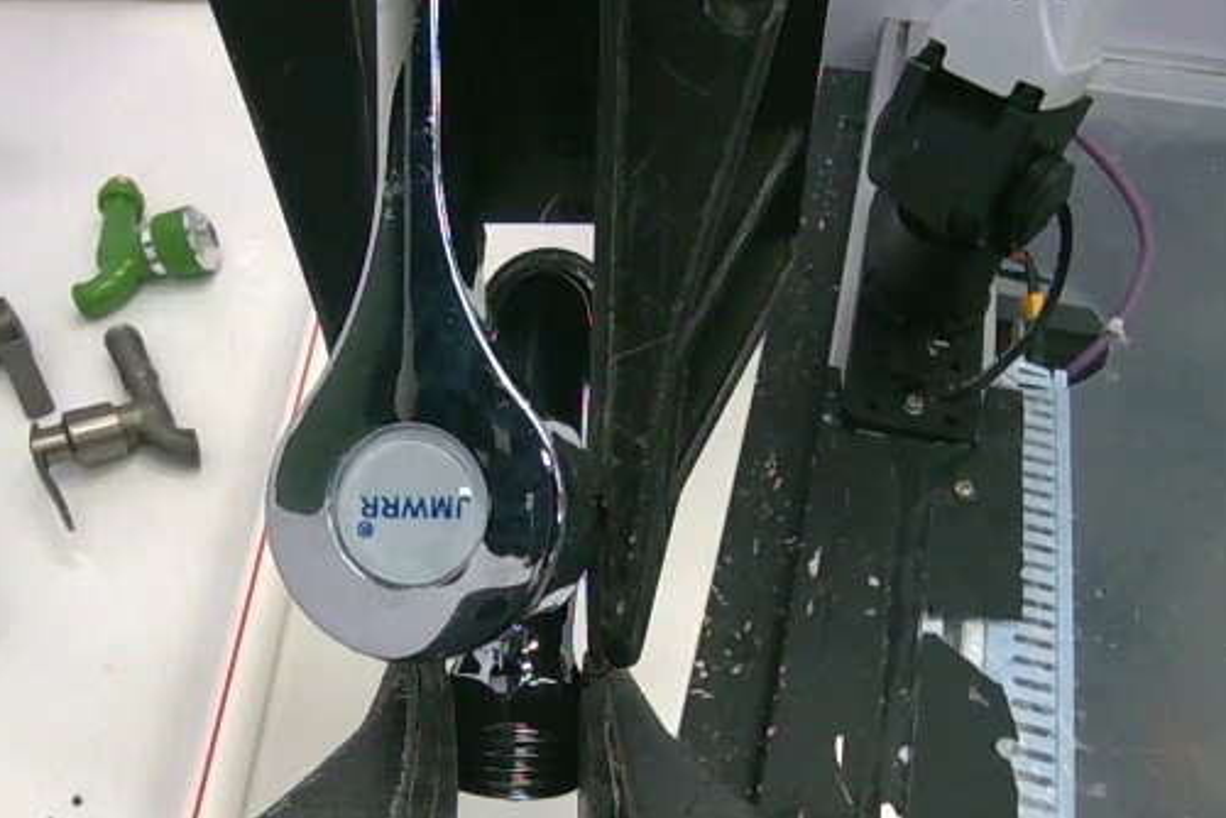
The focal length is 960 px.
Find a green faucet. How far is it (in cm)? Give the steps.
Pixel: (145, 241)
Endpoints: (99, 245), (205, 274)
Apparent size = √((205 − 99)² + (274 − 245)²) = 110 px
True size ≈ 6.5 cm
Depth = focal length × true size / apparent size = 960 × 6.5 / 110 = 56.7 cm
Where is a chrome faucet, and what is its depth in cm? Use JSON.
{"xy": [414, 486], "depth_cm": 9.9}
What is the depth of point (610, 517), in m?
0.117
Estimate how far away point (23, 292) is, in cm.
56.5
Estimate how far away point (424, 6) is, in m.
0.106
